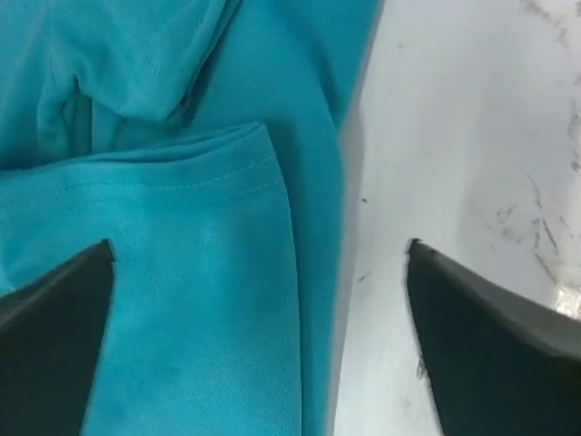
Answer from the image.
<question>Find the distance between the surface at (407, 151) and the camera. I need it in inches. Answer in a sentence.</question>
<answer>Relative to the camera, the surface at (407, 151) sits at a depth of 7.2 inches.</answer>
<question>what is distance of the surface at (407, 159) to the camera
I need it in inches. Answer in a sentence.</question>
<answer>The distance between the lens and the surface at (407, 159) is 7.2 inches.</answer>
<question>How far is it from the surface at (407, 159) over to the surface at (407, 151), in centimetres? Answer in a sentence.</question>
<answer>The 3D distance between the surface at (407, 159) and the surface at (407, 151) comes to 0.3 centimetres.</answer>
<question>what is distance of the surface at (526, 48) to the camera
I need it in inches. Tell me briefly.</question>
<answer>The surface at (526, 48) sits 6.7 inches from the camera.</answer>
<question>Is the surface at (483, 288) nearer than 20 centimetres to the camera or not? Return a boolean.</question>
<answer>True</answer>
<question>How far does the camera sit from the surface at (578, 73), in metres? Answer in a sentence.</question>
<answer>The camera sees the surface at (578, 73) at a depth of 0.165 metres.</answer>
